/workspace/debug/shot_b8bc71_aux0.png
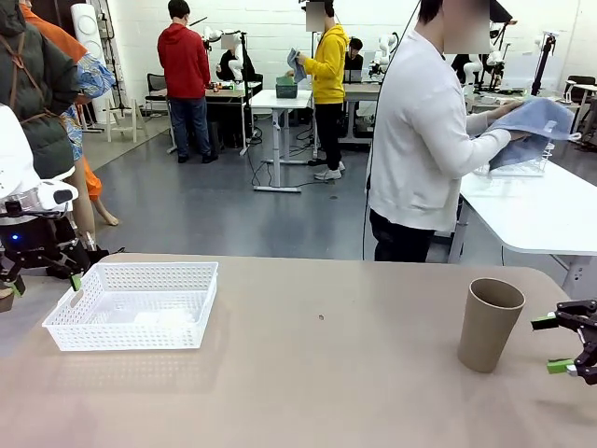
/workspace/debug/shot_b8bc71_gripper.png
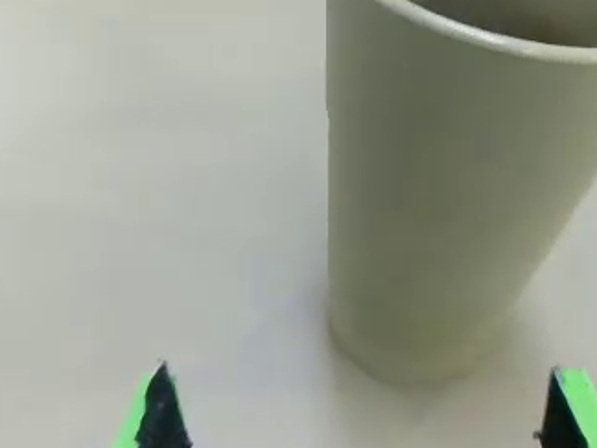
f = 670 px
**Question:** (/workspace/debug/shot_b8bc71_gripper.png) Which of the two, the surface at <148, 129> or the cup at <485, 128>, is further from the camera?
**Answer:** The surface at <148, 129>

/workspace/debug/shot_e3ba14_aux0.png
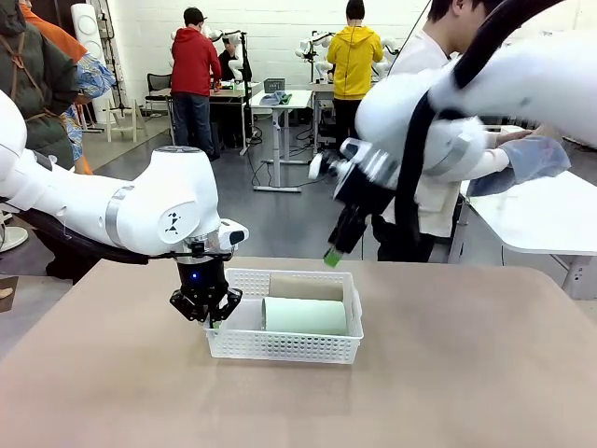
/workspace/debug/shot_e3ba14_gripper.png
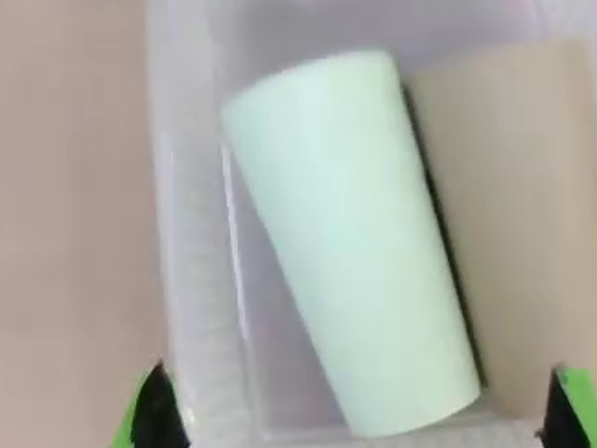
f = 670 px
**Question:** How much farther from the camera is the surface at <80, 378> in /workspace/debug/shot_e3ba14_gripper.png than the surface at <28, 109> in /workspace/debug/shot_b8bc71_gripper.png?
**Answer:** 53 mm

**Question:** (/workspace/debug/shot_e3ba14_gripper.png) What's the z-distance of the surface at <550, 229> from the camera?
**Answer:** About 256 mm

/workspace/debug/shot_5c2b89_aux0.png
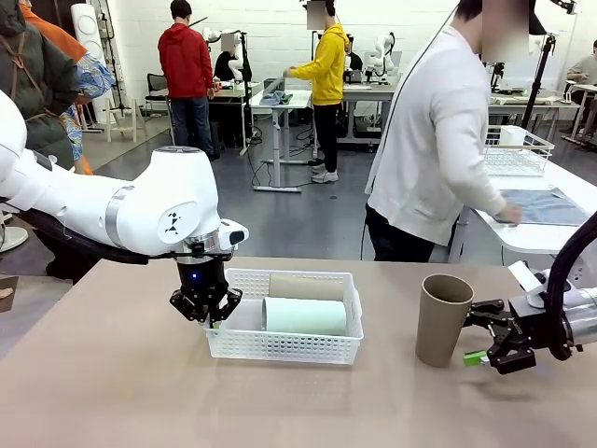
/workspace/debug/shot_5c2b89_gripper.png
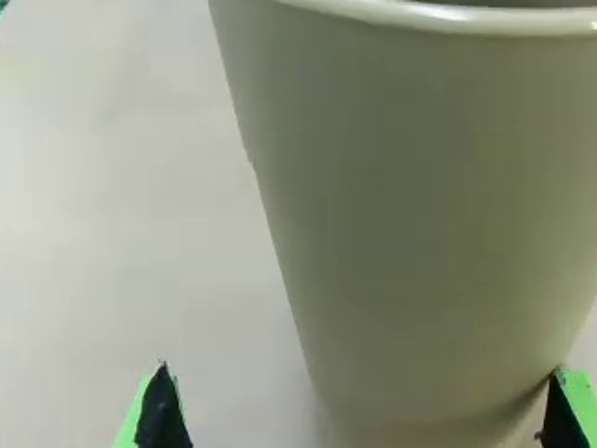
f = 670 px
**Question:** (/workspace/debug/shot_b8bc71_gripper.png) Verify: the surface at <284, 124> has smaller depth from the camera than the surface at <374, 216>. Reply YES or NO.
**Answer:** NO

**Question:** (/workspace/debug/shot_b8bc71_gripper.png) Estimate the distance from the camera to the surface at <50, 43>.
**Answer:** About 362 mm

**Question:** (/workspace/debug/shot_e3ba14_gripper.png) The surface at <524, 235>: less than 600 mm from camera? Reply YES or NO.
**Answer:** YES

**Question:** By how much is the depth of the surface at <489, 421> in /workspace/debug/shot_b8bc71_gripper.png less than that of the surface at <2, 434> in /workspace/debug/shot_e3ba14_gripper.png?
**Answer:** 156 mm

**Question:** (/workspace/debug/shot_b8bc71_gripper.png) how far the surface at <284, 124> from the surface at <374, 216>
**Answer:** About 162 mm

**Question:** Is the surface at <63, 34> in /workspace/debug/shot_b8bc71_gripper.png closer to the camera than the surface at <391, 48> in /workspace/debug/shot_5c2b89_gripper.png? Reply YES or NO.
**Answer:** NO

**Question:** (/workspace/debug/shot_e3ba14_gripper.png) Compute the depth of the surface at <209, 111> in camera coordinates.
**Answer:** About 376 mm

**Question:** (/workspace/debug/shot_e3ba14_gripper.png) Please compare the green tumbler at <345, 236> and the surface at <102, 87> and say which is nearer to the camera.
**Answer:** The green tumbler at <345, 236>

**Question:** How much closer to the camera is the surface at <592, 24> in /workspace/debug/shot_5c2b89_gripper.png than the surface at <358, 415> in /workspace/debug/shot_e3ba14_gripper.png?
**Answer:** 206 mm

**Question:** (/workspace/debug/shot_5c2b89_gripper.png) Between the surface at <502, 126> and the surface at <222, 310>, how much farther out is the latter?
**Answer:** About 163 mm

